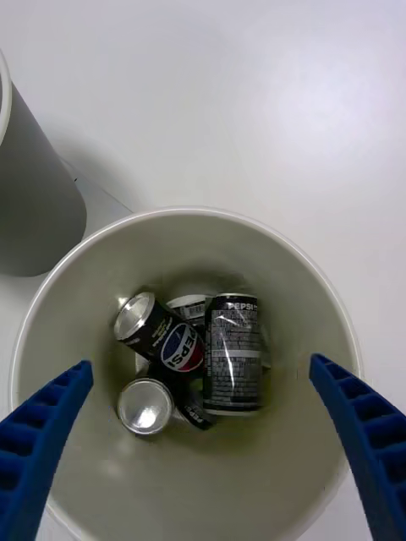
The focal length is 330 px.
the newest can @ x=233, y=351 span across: 5 centimetres
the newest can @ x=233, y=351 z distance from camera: 29 centimetres
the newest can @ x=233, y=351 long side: 10 centimetres
